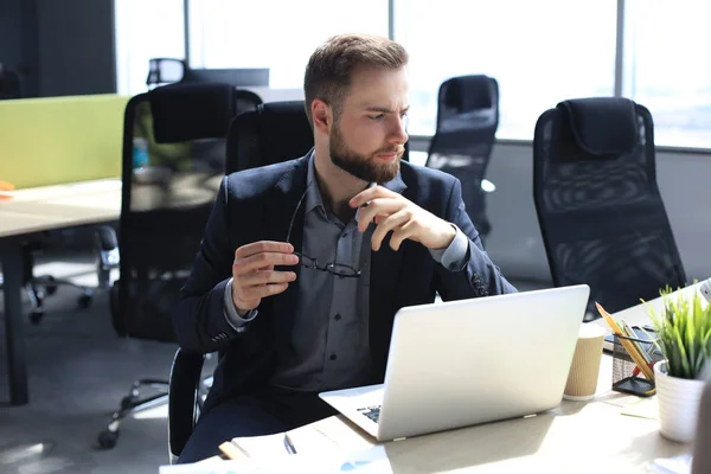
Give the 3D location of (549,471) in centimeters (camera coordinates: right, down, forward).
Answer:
(26, 31, 132)

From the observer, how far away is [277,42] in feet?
22.3

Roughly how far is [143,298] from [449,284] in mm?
1537

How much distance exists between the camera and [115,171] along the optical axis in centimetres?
474

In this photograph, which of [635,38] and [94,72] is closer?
[635,38]

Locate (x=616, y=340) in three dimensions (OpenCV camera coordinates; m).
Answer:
(0.44, 0.18, 1.67)

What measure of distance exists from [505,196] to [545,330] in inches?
172

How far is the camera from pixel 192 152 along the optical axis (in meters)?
3.23

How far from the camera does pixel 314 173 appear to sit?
2029 millimetres

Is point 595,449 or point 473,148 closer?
point 595,449

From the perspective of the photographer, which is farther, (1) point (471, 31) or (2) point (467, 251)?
(1) point (471, 31)

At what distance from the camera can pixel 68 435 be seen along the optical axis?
11.4 ft

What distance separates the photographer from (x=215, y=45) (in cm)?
723

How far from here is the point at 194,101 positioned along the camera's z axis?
10.4 feet

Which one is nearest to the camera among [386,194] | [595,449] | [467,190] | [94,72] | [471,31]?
[595,449]

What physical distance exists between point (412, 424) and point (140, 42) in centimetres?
650

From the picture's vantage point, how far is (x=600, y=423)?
1.50 metres

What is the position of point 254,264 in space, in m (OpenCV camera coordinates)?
(-0.17, 0.05, 1.63)

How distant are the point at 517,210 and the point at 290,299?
3.94 m

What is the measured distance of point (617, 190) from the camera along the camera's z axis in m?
2.76

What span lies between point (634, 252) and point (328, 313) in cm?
118

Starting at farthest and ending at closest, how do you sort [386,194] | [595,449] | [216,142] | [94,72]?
[94,72] > [216,142] > [386,194] > [595,449]

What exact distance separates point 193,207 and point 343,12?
3513 mm
